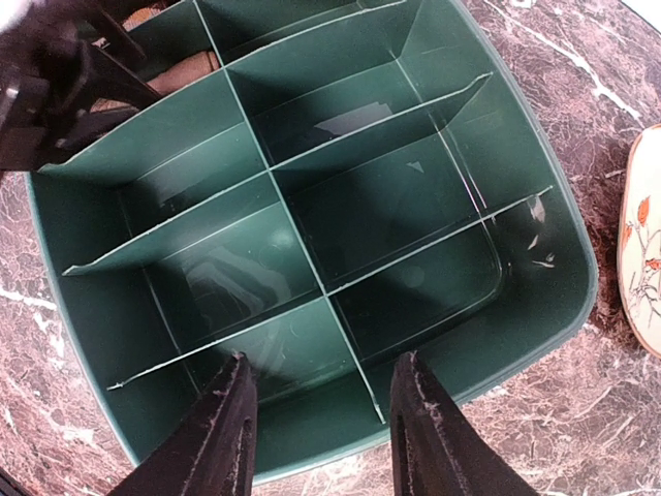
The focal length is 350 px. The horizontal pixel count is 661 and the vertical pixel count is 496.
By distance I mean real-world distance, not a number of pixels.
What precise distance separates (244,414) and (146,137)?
157 mm

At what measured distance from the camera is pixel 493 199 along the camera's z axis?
18.7 cm

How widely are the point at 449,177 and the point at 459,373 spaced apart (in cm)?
12.1

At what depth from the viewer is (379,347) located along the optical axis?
20.9cm

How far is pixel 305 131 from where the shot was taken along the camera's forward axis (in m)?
0.211

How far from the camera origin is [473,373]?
13.8cm

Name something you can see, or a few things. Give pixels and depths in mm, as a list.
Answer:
- brown marble desk (537,435): 202 mm

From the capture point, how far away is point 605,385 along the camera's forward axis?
0.206 metres

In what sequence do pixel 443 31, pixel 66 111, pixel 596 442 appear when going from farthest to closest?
pixel 596 442, pixel 443 31, pixel 66 111

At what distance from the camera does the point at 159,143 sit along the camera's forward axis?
7.30 inches

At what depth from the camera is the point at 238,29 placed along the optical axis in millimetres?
204

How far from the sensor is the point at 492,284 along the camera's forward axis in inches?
8.28

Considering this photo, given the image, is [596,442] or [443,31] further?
[596,442]

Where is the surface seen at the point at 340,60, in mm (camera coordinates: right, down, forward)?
(11, -108, 186)

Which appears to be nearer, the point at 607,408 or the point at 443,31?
the point at 443,31

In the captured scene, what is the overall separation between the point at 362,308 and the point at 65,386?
24.3 centimetres

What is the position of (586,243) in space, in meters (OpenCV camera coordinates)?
(0.114, -0.002, 0.123)

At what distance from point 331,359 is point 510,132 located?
163 mm
